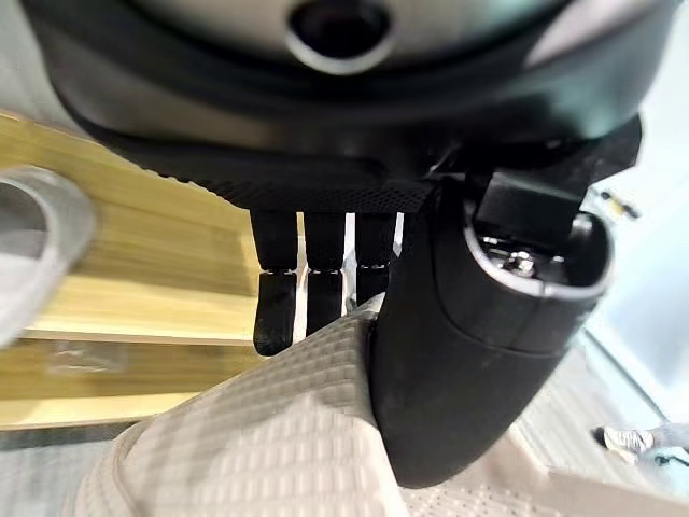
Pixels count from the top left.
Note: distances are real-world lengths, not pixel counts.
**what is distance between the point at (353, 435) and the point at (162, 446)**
5.9 centimetres

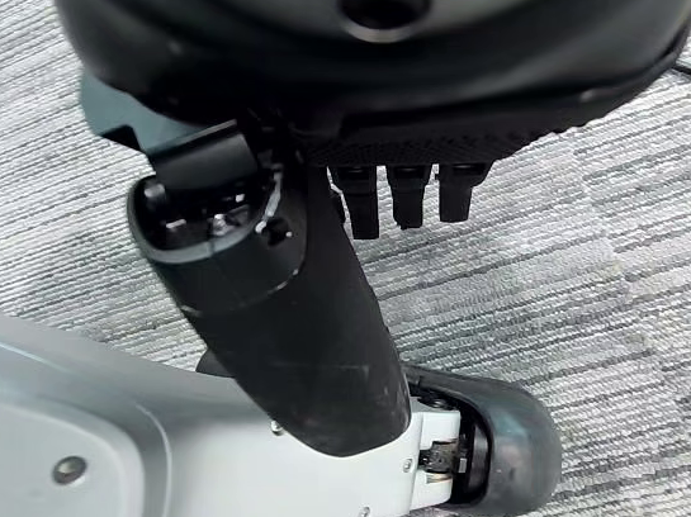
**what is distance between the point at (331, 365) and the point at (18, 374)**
5.2 centimetres

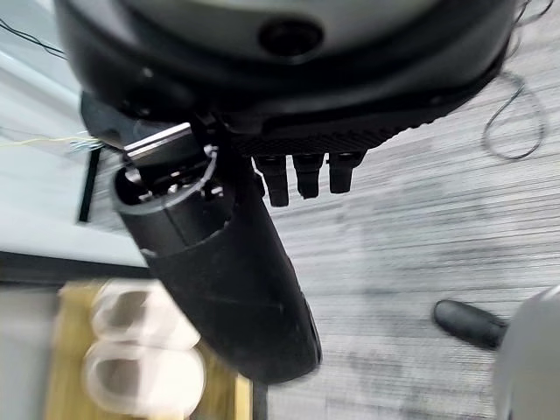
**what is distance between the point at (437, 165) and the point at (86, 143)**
126.9 centimetres

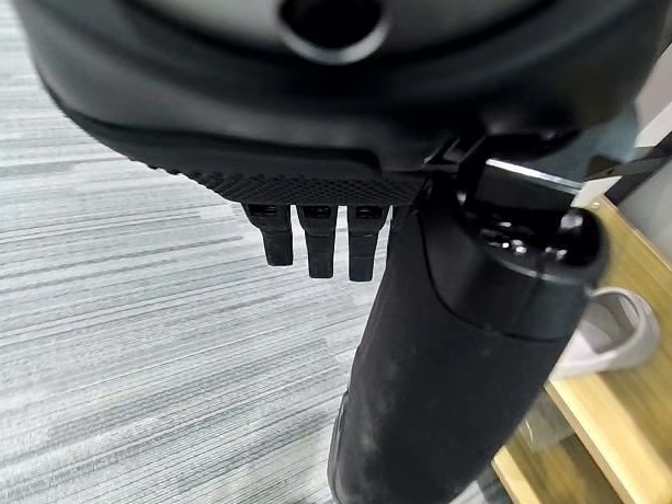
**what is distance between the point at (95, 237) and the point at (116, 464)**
40.6 centimetres

